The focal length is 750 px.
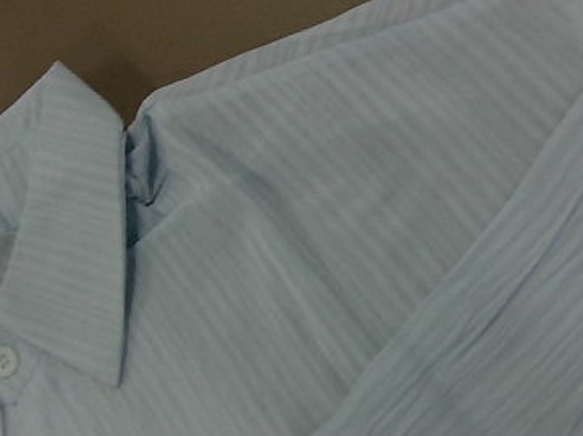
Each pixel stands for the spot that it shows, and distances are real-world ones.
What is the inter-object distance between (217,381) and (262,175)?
0.253 ft

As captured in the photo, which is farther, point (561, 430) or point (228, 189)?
point (228, 189)

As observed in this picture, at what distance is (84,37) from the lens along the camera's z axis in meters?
0.298

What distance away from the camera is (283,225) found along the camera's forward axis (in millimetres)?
265

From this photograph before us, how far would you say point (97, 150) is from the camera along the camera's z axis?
279mm

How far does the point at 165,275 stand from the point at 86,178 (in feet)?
0.158

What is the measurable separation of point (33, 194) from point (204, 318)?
0.089 m

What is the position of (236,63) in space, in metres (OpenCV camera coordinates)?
(-0.020, -0.057, 0.275)

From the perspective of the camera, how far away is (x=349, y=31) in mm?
262

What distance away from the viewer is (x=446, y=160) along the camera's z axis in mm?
248

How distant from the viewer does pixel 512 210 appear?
0.788 feet

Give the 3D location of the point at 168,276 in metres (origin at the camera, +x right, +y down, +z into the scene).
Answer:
(-0.046, 0.022, 0.280)

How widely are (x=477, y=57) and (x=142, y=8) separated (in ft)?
0.426

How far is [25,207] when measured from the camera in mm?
300

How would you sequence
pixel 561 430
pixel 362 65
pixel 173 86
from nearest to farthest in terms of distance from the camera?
pixel 561 430, pixel 362 65, pixel 173 86

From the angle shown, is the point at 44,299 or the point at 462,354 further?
the point at 44,299

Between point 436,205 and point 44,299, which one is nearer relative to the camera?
point 436,205

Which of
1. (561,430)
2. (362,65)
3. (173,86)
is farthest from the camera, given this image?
(173,86)

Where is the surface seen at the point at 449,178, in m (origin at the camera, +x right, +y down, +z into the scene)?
(0.052, -0.013, 0.248)

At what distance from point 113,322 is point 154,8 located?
122 mm

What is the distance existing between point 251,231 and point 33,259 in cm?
9.5

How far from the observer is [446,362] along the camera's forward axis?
0.244 metres

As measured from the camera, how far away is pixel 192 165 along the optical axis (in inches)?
10.88
